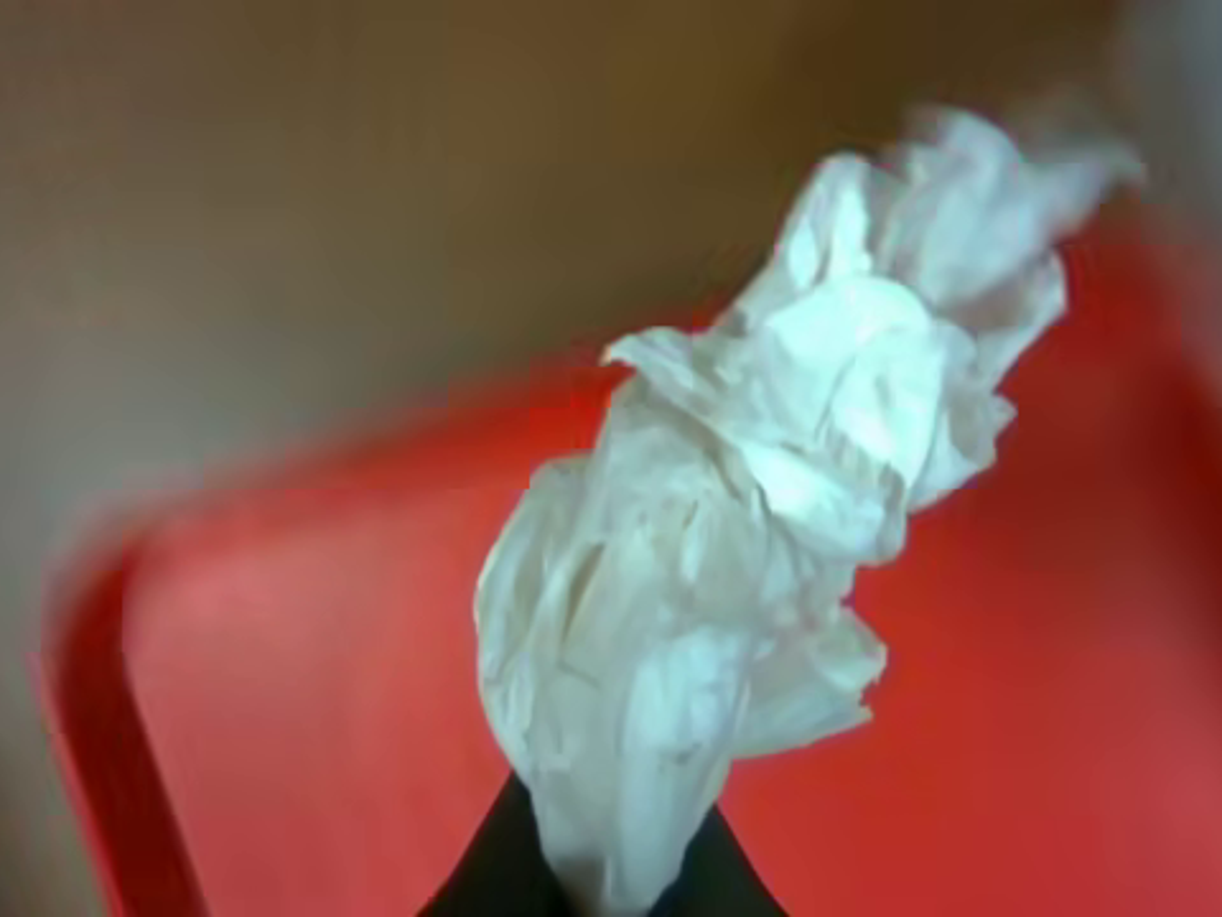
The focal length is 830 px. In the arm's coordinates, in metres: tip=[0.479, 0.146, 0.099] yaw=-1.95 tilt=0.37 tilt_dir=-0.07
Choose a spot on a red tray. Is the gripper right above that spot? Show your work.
Red tray: at (1065, 780)
Going straight down, the gripper lands at: (653, 577)
Offset right in the image ~ 0.092 m
Offset up in the image ~ -0.043 m
Image right, in the arm's axes = (cos(yaw), sin(yaw)) = (cos(-1.95), sin(-1.95)) = (-0.370, -0.929)
Image up, in the arm's axes = (-sin(yaw), cos(yaw)) = (0.929, -0.370)
Move = offset right * image right + offset up * image up = 0.092 * (-0.370, -0.929) + (-0.043) * (0.929, -0.370) = (-0.074, -0.070) m
Target = tip + move = (0.479, 0.146) + (-0.074, -0.070) = (0.405, 0.076) m
Distance to move = sqrt((-0.074)**2 + (-0.070)**2) = 0.102 m
Lined up (within 0.02 m)? 0.102 >= 0.02, so no
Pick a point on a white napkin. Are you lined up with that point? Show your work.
White napkin: at (681, 658)
Going straight down, the gripper lands at: (653, 577)
Offset right in the image ~ 0.009 m
Offset up in the image ~ 0.017 m (measured in the arm's xy plane; from this camera angle, the point appears below the landing spot)
Image right, in the arm's axes = (cos(yaw), sin(yaw)) = (cos(-1.95), sin(-1.95)) = (-0.370, -0.929)
Image up, in the arm's axes = (-sin(yaw), cos(yaw)) = (0.929, -0.370)
Move = offset right * image right + offset up * image up = 0.009 * (-0.370, -0.929) + 0.017 * (0.929, -0.370) = (0.012, -0.015) m
Target = tip + move = (0.479, 0.146) + (0.012, -0.015) = (0.491, 0.131) m
Distance to move = sqrt(0.012**2 + (-0.015)**2) = 0.019 m
Lined up (within 0.02 m)? 0.019 < 0.02, so yes
